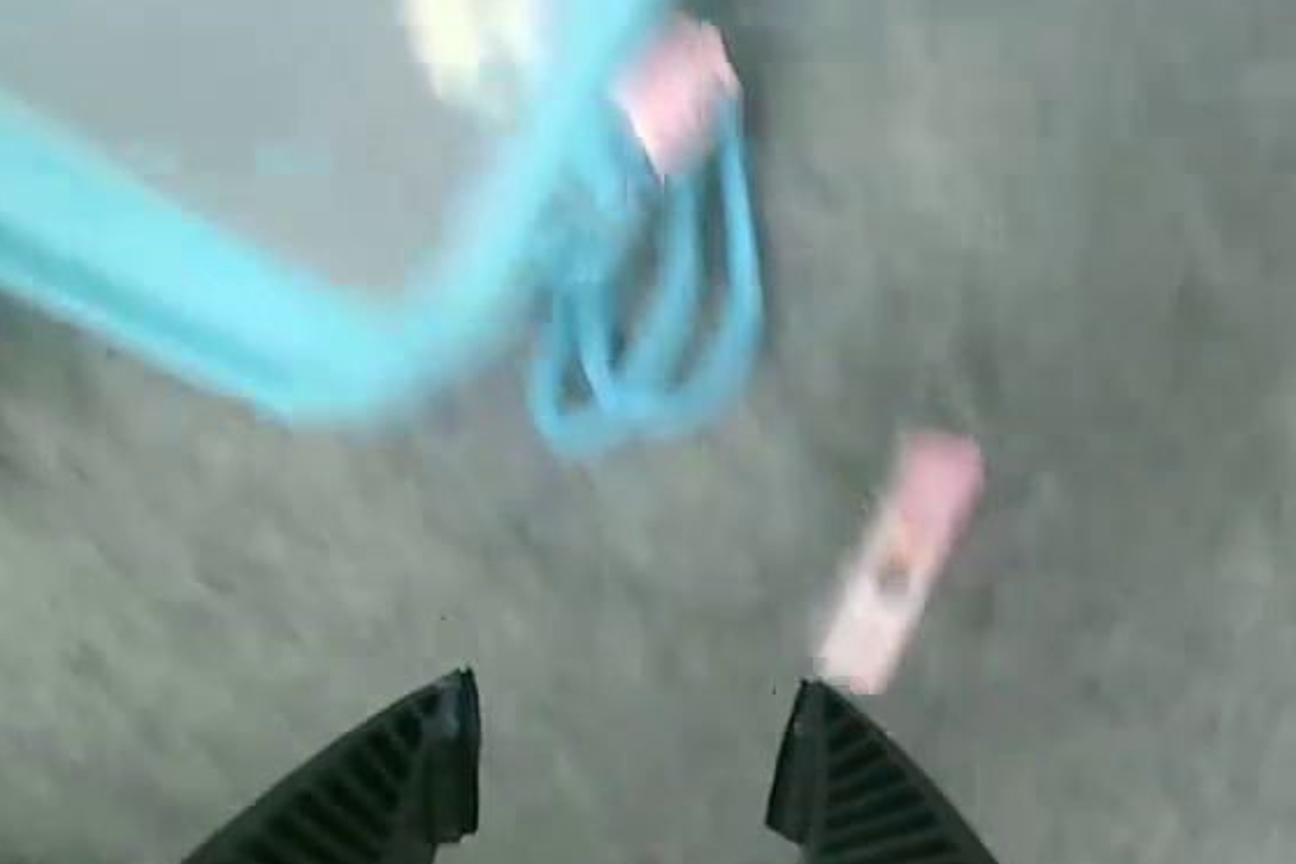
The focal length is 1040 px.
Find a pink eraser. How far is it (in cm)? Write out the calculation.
Pixel: (937, 481)
Edge pixels: (862, 543), (934, 576)
Size in the image = √((934 - 862)² + (576 - 543)²) = 79 px
Actual size ≈ 1.9 cm
Depth = focal length · actual size / size in the image = 1040 · 1.9 / 79 = 25.0 cm
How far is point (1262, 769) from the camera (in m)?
0.270
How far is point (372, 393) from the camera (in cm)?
23.3
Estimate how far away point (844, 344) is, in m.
0.235
